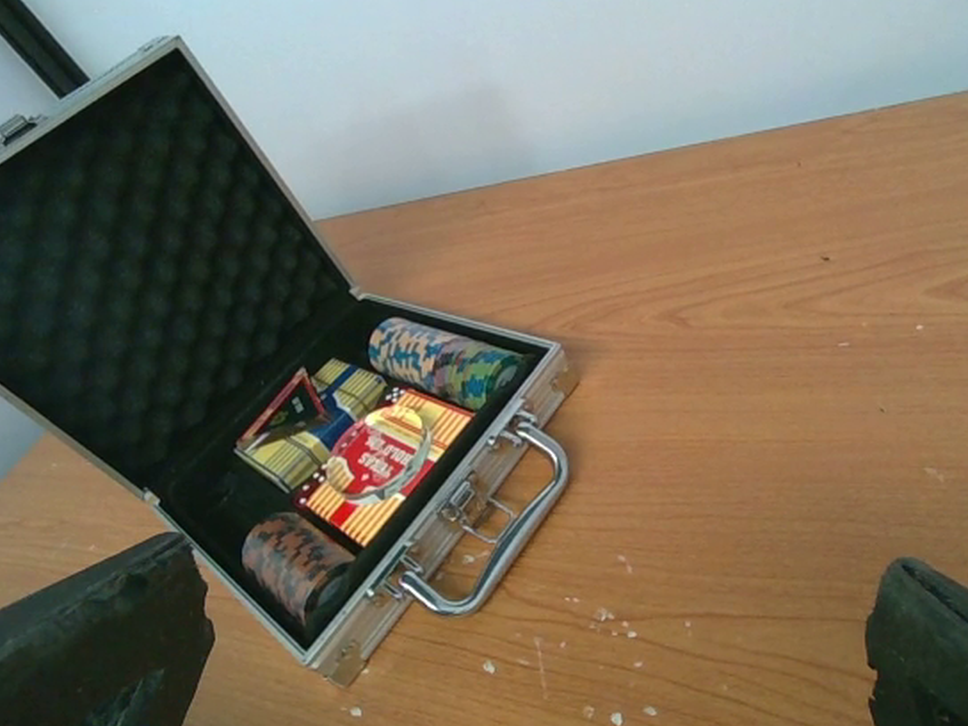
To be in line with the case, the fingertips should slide 24.5 cm to the left.
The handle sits 25.6 cm from the gripper's fingertips.
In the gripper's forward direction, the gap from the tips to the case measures 32.7 cm.
